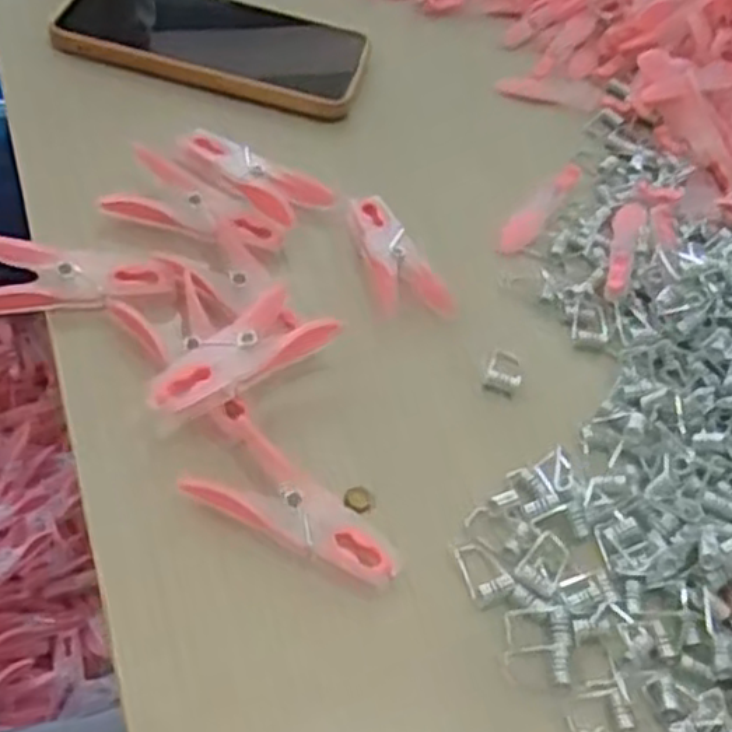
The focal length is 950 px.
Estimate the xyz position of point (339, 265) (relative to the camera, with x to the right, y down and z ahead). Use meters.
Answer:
(-0.012, -0.045, 0.429)

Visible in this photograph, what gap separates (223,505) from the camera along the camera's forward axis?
1.096 feet

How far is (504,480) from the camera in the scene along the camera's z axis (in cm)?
36.6

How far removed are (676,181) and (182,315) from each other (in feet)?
0.867

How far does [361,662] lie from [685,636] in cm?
11.5

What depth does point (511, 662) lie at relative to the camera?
323 mm

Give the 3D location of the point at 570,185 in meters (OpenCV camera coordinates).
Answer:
(0.104, -0.092, 0.482)

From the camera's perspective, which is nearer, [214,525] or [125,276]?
[214,525]

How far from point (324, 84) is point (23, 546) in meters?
0.478

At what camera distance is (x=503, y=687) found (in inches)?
12.49

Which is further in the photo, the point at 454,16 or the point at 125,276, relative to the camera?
the point at 454,16

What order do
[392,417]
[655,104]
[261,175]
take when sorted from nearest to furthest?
[392,417] → [261,175] → [655,104]

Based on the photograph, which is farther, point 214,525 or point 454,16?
point 454,16

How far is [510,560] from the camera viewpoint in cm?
34.2

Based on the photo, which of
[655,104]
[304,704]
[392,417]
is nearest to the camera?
[304,704]

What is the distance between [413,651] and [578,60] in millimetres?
383

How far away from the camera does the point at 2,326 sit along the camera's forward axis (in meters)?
0.993

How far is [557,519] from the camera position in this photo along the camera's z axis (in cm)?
35.3

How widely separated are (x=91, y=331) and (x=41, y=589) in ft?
1.568

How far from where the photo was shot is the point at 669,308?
41.8 cm

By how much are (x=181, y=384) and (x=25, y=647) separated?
1.649 ft

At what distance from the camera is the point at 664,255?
0.431 meters

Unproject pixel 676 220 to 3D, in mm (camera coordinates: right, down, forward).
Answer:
(151, -71, 458)
